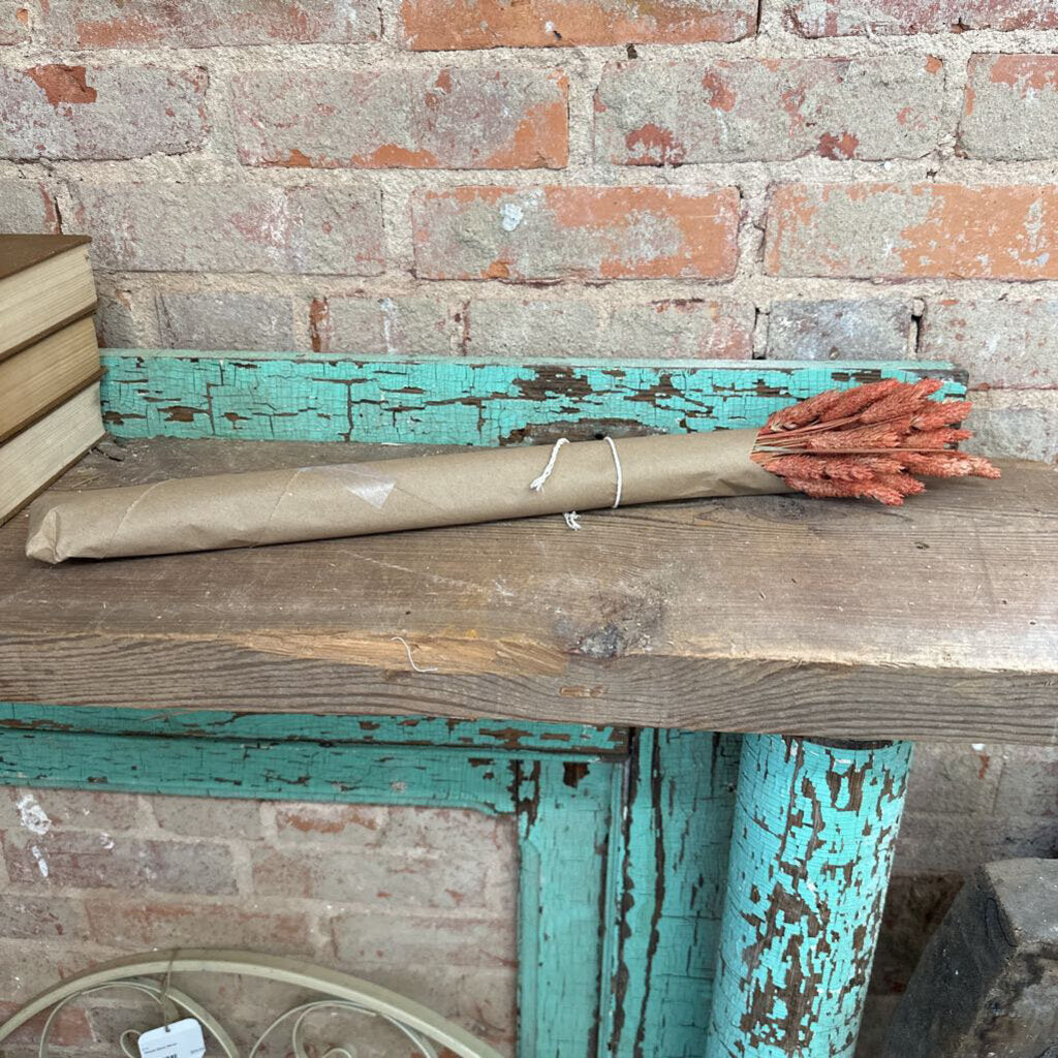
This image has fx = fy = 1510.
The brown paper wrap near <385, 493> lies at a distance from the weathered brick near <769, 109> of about 328 mm.
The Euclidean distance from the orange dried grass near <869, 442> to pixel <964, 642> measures 144 mm.
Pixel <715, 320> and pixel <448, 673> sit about 331 mm from each other.
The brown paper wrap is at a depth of 817 mm.
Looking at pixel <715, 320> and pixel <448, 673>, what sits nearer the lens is pixel <448, 673>.
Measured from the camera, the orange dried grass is 831 mm away.
